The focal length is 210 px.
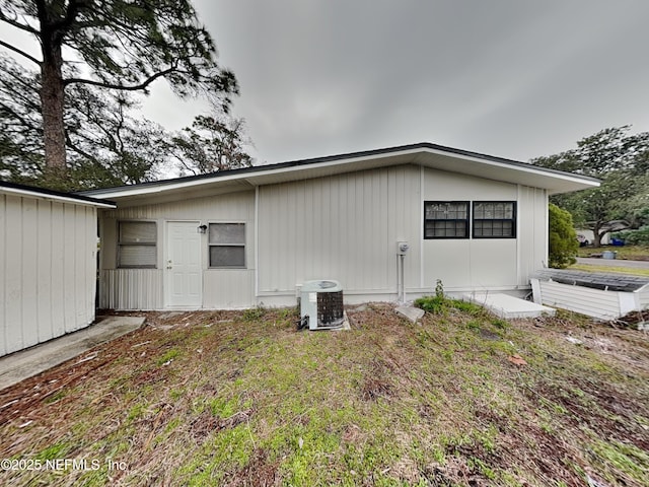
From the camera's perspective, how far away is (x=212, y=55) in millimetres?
6758

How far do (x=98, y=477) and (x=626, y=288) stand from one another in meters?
7.01

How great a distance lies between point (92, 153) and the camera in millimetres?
7715

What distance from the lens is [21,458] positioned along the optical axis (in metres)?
1.56

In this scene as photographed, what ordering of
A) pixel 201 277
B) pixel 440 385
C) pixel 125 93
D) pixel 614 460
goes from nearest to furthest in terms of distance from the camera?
1. pixel 614 460
2. pixel 440 385
3. pixel 201 277
4. pixel 125 93

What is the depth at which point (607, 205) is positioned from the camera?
54.2 ft

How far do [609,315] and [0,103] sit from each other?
1539 centimetres

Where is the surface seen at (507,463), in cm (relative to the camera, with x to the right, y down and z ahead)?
(129, 155, 150)

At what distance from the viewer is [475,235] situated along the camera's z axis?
495cm

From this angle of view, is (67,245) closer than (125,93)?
Yes

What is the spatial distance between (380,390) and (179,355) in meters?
2.65

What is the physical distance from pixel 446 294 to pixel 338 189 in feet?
11.6

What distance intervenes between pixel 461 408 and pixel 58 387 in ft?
13.6

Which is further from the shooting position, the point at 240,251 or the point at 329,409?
the point at 240,251

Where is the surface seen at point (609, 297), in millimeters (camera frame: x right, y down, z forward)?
(5064, 963, 3766)

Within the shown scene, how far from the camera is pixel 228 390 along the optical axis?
7.36 ft

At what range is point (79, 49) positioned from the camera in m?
5.65

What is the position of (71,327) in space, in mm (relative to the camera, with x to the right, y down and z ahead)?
(-4042, 1336, 3391)

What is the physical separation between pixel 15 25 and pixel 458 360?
11576 mm

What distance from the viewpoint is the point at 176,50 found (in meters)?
6.23

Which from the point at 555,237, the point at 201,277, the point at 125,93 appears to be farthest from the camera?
the point at 125,93

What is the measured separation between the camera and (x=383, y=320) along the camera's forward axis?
4.05 metres

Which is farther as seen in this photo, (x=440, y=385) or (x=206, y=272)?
(x=206, y=272)
